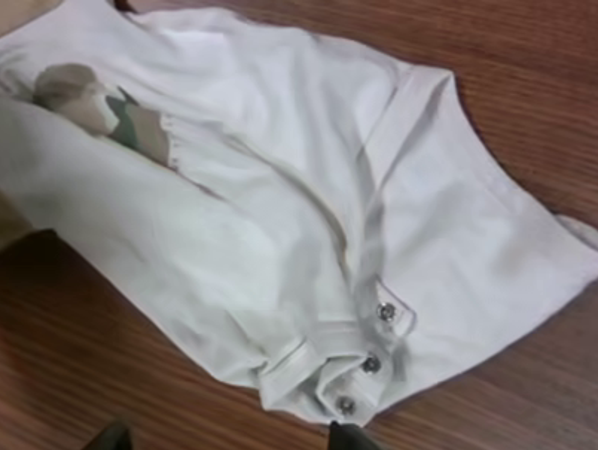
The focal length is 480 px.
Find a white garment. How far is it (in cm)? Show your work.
Pixel: (338, 209)
Opposite edges: (128, 297), (376, 52)
Size in pixels = sqrt((376 - 128)^2 + (297 - 52)^2) = 349 px
Physical size ≈ 18.0 cm
Depth = focal length * physical size / size in pixels = 480 * 18.0 / 349 = 24.8 cm
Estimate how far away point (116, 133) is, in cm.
26.4
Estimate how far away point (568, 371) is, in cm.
22.1
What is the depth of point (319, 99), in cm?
22.9
